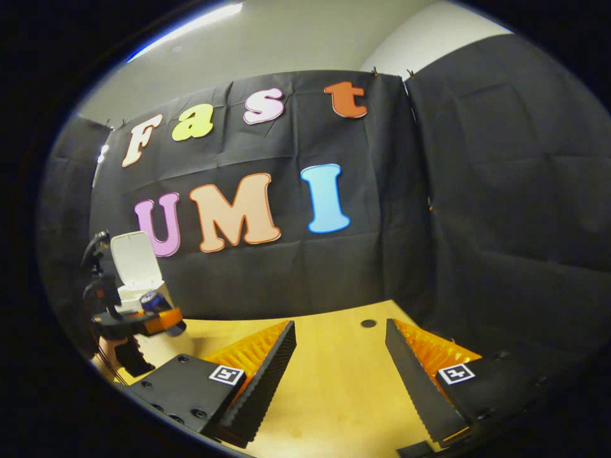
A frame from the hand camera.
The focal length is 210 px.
Say how much deeper the spot at pixel x=422, y=319 sits than the spot at pixel x=335, y=364. Answer in centimetres. Digits only.

41.5

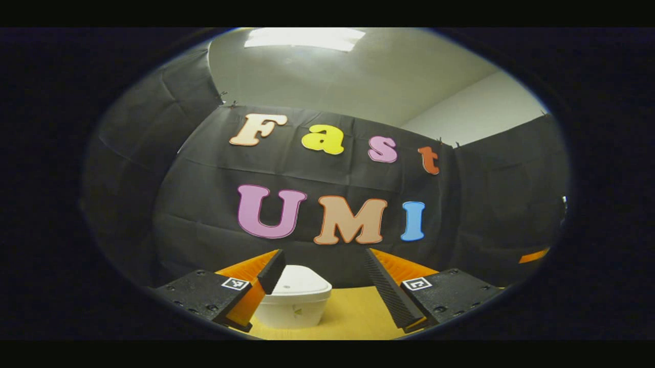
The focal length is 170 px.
Say how much deeper the spot at pixel x=295, y=105 sits than the spot at pixel x=312, y=168. Answer in centimetres. Digits only.

127.2

